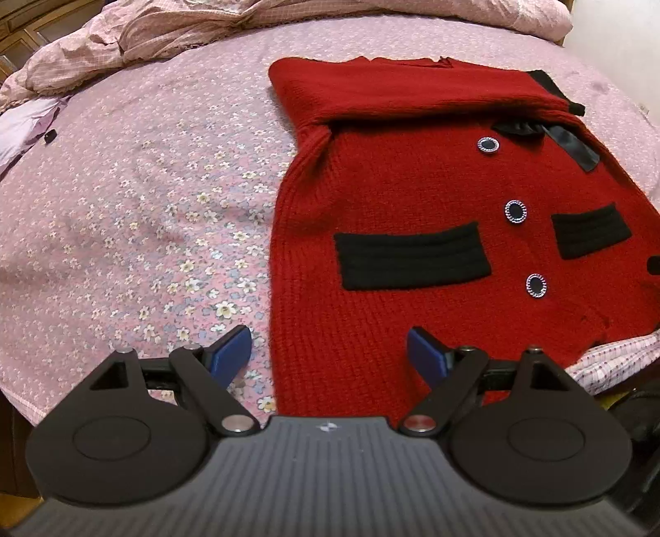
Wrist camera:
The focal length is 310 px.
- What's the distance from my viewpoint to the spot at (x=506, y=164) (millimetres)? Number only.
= 248
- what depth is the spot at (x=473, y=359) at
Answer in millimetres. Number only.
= 89
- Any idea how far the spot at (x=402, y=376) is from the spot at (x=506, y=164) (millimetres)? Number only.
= 220
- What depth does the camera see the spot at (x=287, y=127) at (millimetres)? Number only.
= 294
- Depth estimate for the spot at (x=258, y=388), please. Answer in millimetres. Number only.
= 156
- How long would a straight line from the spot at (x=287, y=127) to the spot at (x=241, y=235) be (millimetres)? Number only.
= 142
